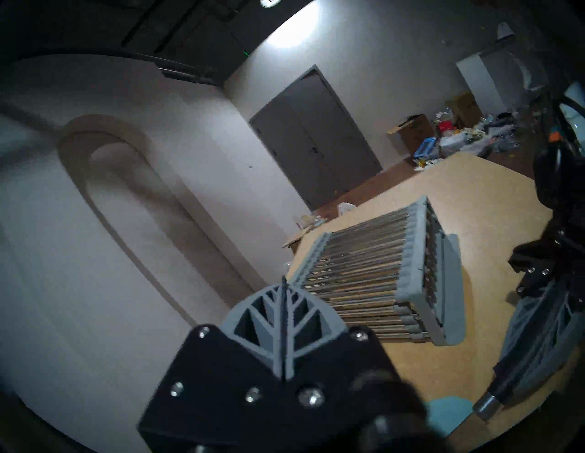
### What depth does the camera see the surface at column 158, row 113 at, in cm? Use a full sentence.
From where the picture was taken, the surface at column 158, row 113 is about 198.5 cm away.

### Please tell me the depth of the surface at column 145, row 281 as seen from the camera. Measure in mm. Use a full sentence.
The surface at column 145, row 281 appears at a camera distance of 1199 mm.

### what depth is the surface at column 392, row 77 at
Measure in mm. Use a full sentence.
The range from the camera to the surface at column 392, row 77 is 3168 mm.

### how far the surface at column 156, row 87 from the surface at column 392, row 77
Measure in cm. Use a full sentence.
Taking depth into account, the surface at column 156, row 87 and the surface at column 392, row 77 are 335.1 cm apart.

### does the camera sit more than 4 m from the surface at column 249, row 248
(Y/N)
N.

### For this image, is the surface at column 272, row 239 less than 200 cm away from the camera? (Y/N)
N.

